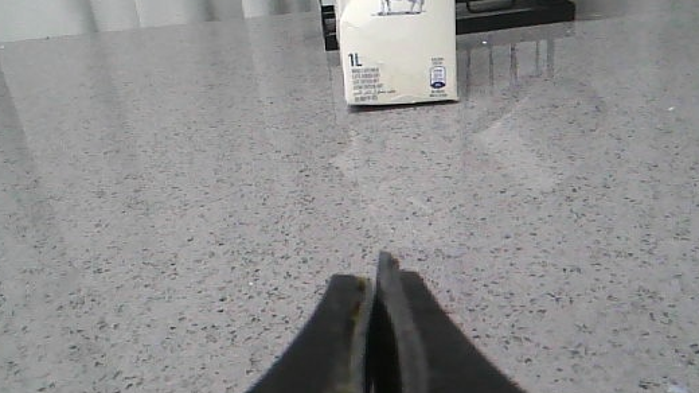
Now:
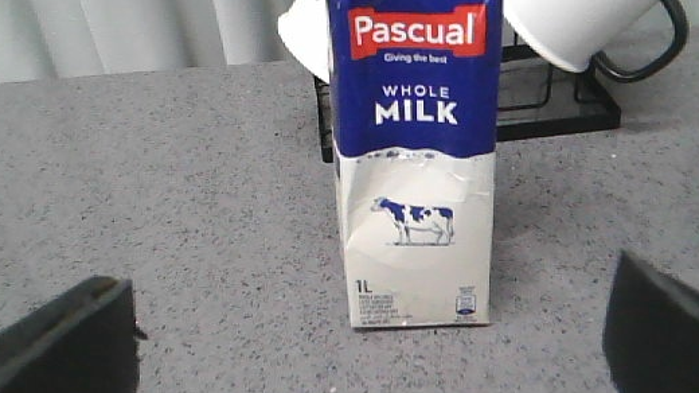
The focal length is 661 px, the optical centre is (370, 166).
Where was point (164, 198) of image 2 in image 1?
[196, 72]
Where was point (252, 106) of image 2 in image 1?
[268, 32]
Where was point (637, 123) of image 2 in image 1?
[590, 17]
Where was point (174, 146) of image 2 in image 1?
[203, 51]
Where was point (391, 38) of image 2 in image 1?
out of view
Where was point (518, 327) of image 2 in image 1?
[481, 101]
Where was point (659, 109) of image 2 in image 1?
[609, 10]
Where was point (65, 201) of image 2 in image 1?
[114, 78]
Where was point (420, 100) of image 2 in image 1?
out of view
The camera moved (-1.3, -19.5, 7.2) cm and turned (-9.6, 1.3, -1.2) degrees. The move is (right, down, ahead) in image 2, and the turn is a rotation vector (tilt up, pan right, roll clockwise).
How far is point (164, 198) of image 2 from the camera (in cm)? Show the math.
Same point in image 1: (196, 72)
Lens distortion: small
Corrected for the turn = (196, 72) rotated by (9.6, -1.3, 1.2) degrees = (176, -50)
Disparity in y = -50 − 198 = -248 px
Pixels from centre = -50 − 166 = -216 px
Depth = (focal length × move down − pixels from centre × move ahead) / disparity = (661 × (-19.5) − (-216) × 7.2) / (-248) = (-12889.5 − (-1555.2)) / (-248) = -11334.3 / (-248) = 45.7 cm
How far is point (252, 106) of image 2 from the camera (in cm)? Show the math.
Same point in image 1: (268, 32)
Lens distortion: small
Corrected for the turn = (268, 32) rotated by (9.6, -1.3, 1.2) degrees = (251, -92)
Disparity in y = -92 − 106 = -198 px
Pixels from centre = -92 − 166 = -258 px
Depth = (focal length × move down − pixels from centre × move ahead) / disparity = (661 × (-19.5) − (-258) × 7.2) / (-198) = (-12889.5 − (-1857.6)) / (-198) = -11031.9 / (-198) = 55.7 cm
